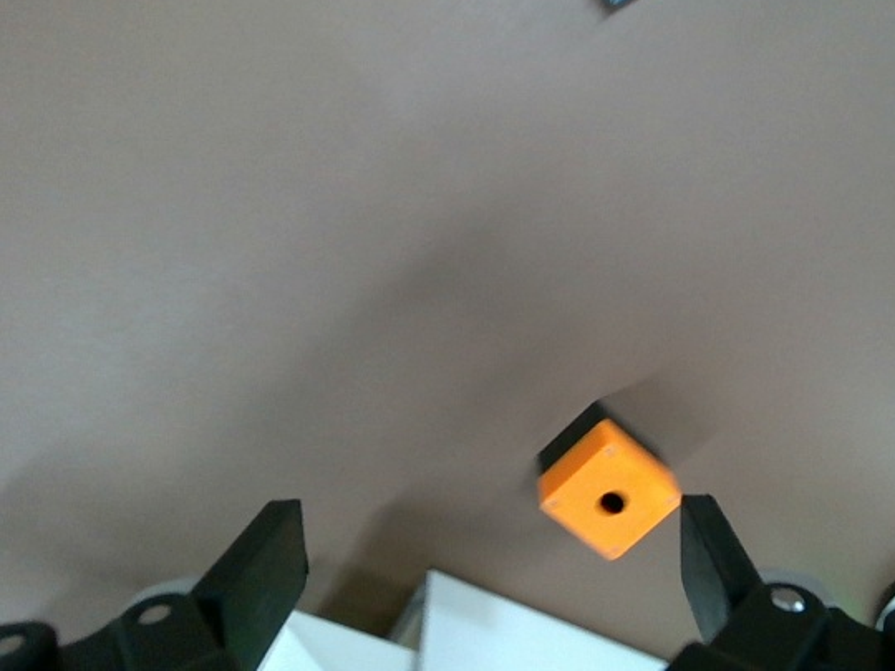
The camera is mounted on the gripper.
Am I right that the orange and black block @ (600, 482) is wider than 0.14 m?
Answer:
Nope
